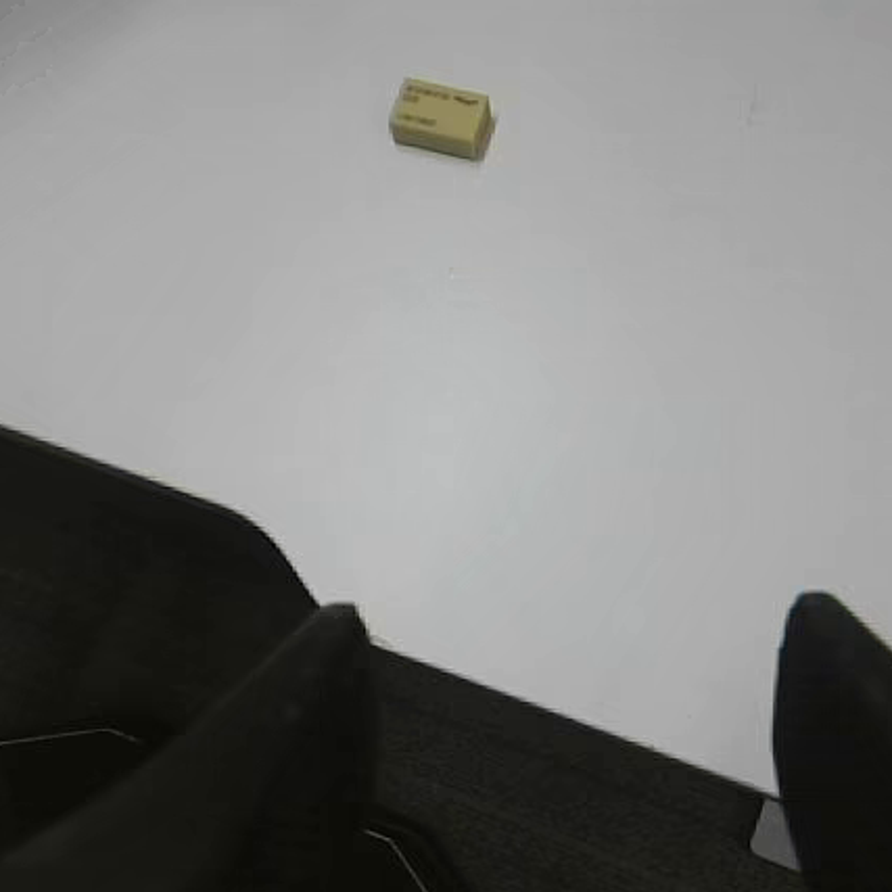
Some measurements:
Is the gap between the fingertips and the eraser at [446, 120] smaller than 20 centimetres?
No
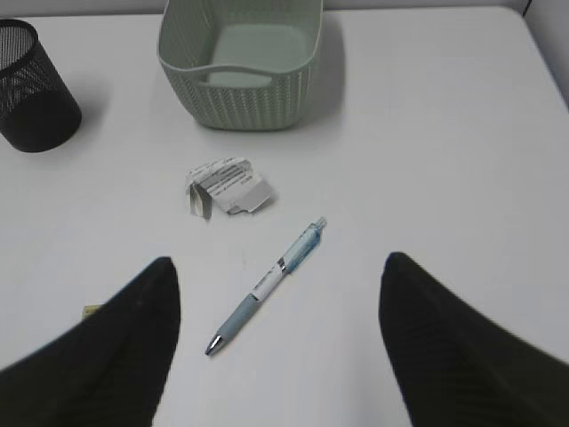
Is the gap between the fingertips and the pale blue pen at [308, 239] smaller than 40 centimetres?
Yes
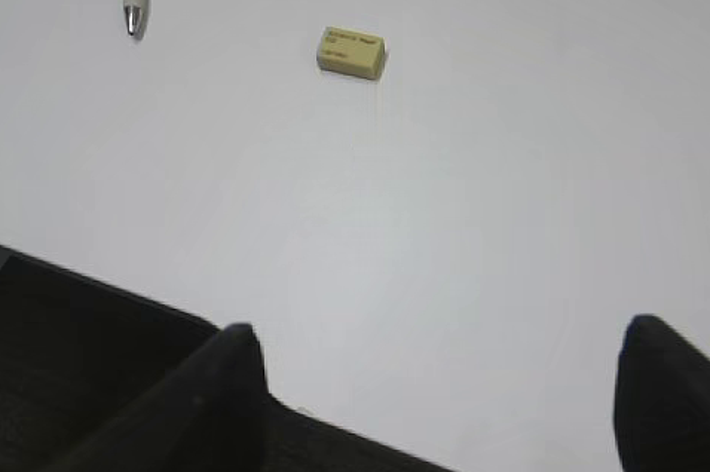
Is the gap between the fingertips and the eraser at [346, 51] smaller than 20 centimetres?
No
